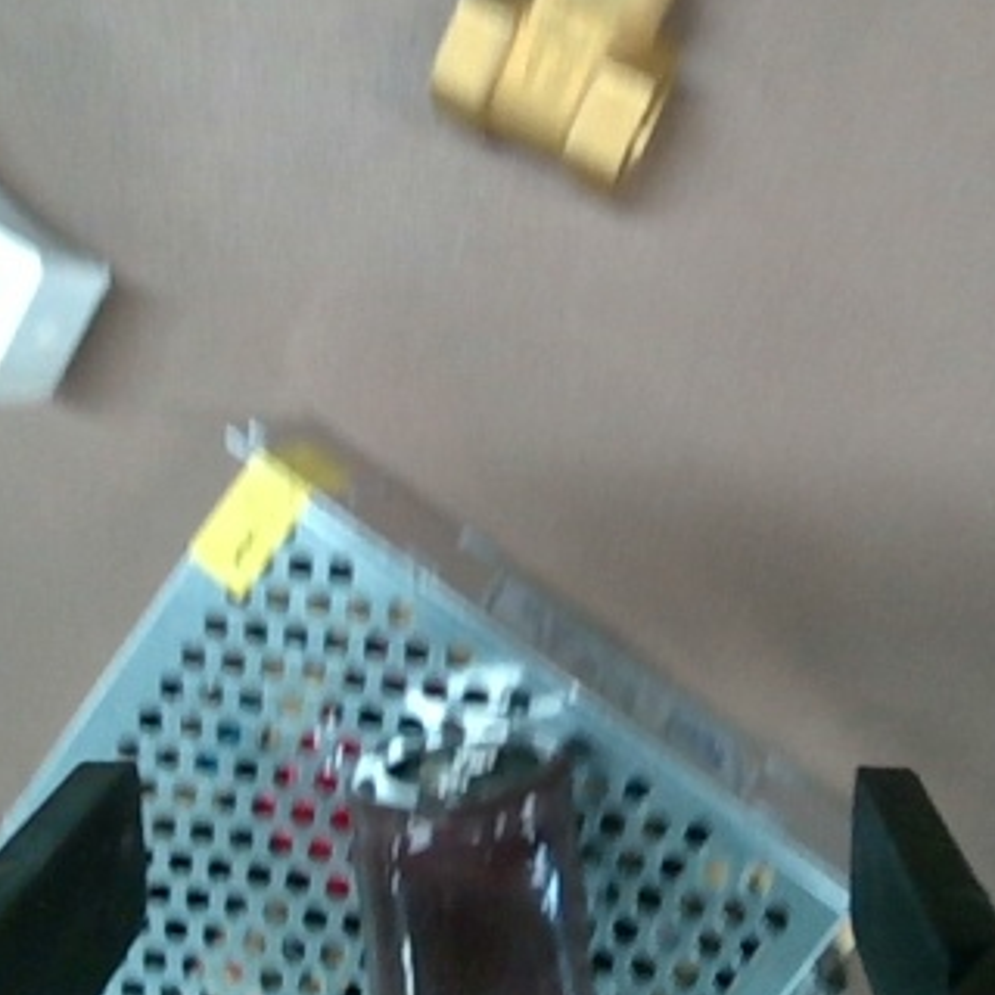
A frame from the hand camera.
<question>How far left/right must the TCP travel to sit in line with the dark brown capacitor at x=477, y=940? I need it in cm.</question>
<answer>Left by 0.2 cm.</answer>
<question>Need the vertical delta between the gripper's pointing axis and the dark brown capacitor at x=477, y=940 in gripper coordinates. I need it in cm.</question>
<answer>Down by 1.0 cm.</answer>
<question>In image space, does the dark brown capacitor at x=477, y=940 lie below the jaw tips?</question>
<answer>Yes.</answer>
